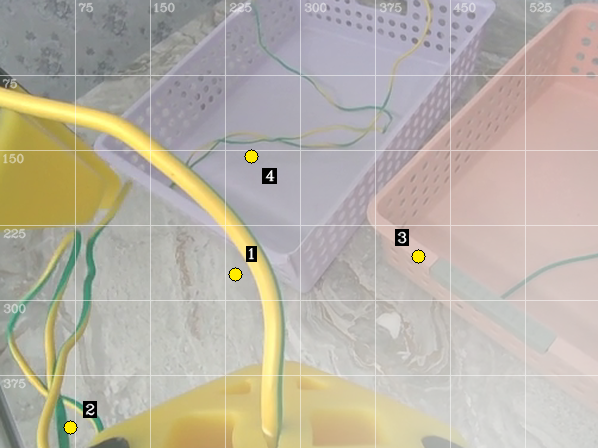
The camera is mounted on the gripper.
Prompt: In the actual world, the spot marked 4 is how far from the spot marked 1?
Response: 14.1 cm.

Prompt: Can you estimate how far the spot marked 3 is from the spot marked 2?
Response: 31.5 cm.

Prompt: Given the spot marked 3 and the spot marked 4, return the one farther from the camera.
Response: The spot marked 4.

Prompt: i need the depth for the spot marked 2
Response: 38.0 cm.

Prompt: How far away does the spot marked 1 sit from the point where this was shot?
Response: 43.1 cm.

